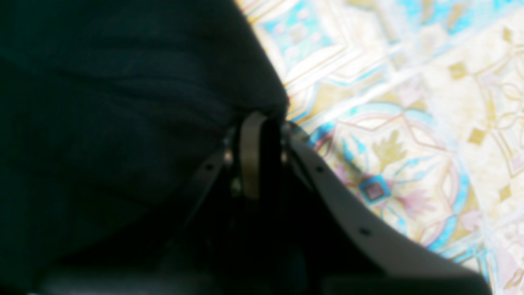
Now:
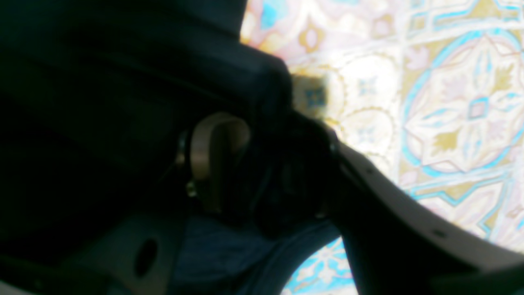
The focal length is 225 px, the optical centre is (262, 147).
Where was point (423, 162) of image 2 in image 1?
hidden
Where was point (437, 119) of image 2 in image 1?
hidden
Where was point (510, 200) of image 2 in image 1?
[496, 275]
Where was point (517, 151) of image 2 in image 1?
[461, 218]
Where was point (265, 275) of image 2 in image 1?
out of view
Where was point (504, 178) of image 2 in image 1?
[467, 251]
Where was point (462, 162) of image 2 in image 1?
hidden
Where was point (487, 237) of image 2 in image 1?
out of view
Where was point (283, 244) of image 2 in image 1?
out of view
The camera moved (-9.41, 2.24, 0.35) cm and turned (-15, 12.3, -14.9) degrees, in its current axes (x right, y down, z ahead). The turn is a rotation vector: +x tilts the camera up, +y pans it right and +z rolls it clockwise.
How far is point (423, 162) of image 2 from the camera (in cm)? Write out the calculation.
Same point in image 1: hidden, so can't triangulate
Depth ~ 13.9 cm
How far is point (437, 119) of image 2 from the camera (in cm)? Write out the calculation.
Same point in image 1: hidden, so can't triangulate
Depth ~ 12.8 cm
